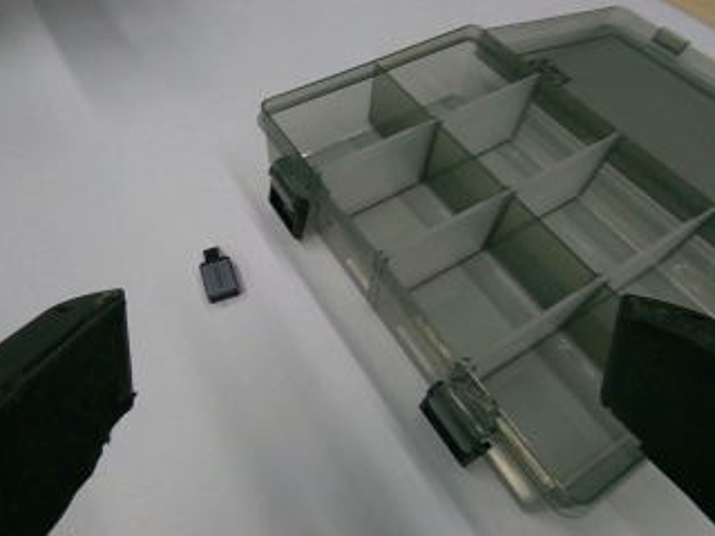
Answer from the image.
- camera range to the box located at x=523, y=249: 0.209 m
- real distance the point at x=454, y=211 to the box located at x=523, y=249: 0.042 m
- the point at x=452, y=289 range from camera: 0.220 m
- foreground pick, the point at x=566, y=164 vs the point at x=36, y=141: The point at x=566, y=164
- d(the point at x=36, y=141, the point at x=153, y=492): 0.204 m
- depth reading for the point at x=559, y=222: 0.245 m
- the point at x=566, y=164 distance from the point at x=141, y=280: 0.192 m
